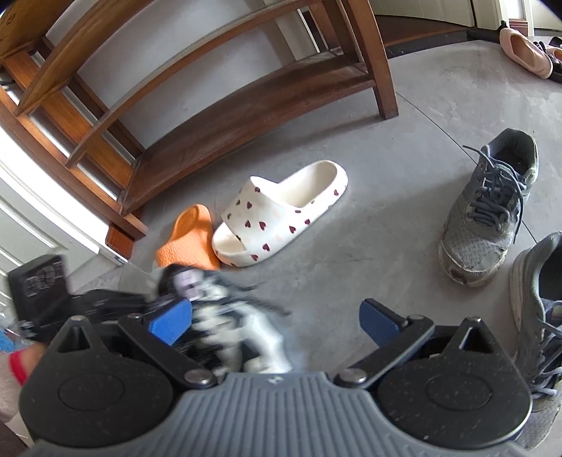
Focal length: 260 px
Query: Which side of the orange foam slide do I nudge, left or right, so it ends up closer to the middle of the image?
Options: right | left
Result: left
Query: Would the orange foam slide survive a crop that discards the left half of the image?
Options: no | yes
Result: no
